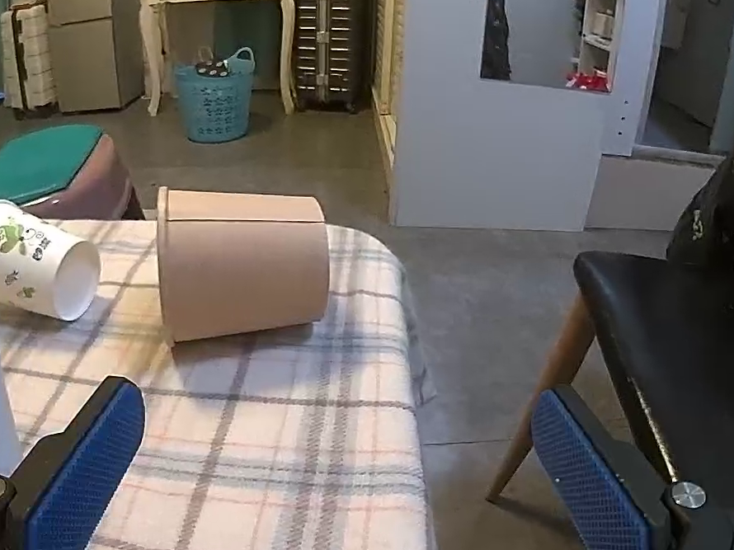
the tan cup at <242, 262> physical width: 8.6 centimetres
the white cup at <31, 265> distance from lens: 26.2 centimetres
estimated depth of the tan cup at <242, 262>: 24.7 centimetres
